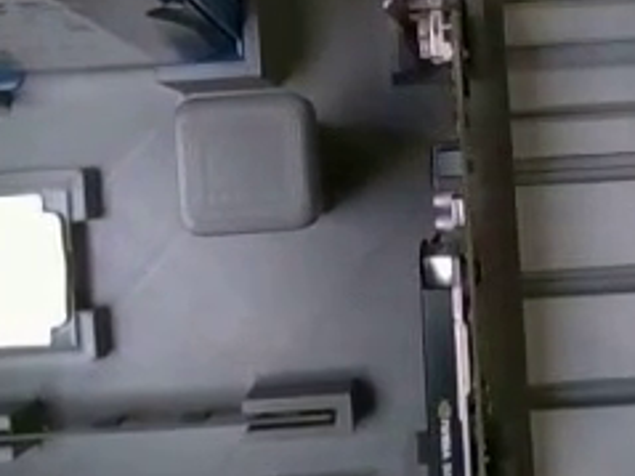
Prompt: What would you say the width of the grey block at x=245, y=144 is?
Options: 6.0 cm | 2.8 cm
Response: 2.8 cm

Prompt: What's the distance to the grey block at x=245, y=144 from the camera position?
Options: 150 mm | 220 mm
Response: 220 mm

